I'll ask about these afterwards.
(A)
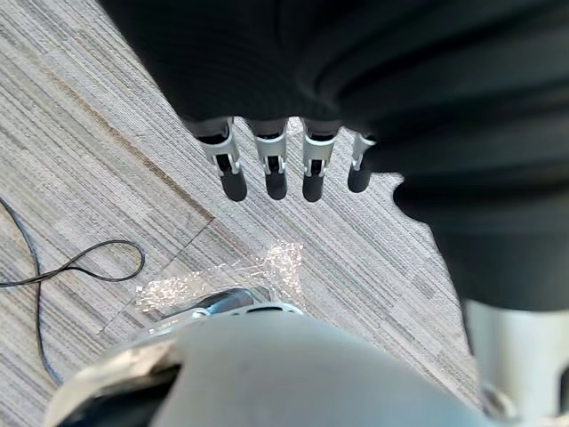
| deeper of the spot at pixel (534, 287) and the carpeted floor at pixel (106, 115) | the carpeted floor at pixel (106, 115) |
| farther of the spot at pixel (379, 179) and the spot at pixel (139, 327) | the spot at pixel (379, 179) |
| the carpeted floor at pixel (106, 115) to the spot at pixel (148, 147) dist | 9.3 centimetres |
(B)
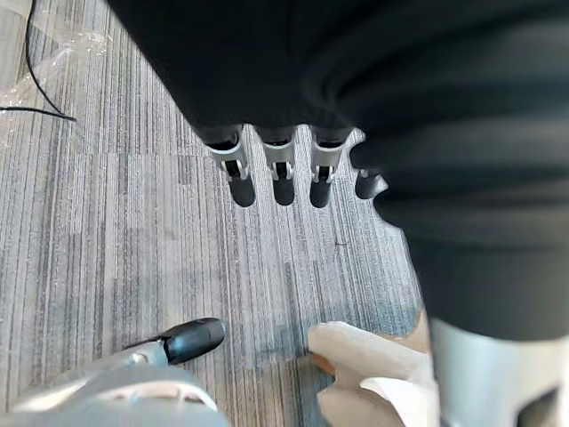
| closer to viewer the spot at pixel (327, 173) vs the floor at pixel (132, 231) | the spot at pixel (327, 173) |
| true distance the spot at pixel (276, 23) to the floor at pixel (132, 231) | 60.1 centimetres |
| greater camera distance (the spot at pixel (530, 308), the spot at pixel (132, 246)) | the spot at pixel (132, 246) |
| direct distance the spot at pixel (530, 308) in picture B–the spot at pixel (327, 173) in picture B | 12.0 centimetres |
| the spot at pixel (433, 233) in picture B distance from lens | 6.3 centimetres |
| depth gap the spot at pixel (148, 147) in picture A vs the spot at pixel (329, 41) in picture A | 46.7 centimetres |
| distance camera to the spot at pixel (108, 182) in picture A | 50.8 centimetres |
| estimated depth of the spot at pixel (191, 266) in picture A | 52.4 centimetres |
